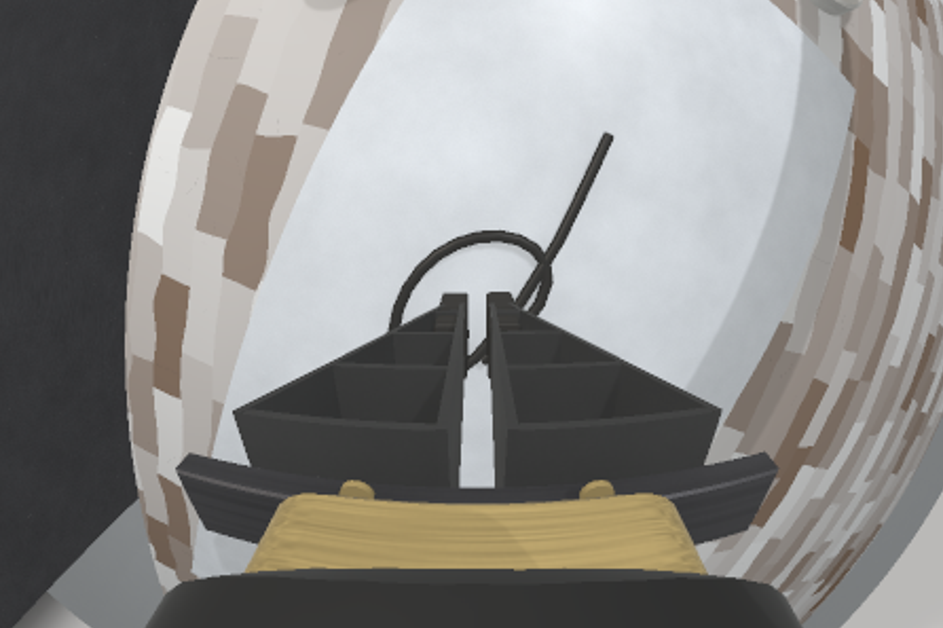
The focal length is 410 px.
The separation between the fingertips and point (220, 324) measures 16.3 centimeters.
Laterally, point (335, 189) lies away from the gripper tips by 7.2 centimeters left.
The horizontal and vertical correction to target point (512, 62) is 1.8 centimeters right and 10.8 centimeters up.
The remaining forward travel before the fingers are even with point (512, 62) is 6.9 centimeters.
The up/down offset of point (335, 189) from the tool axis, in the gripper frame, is 4.3 centimeters up.
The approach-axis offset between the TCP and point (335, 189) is 6.0 centimeters.
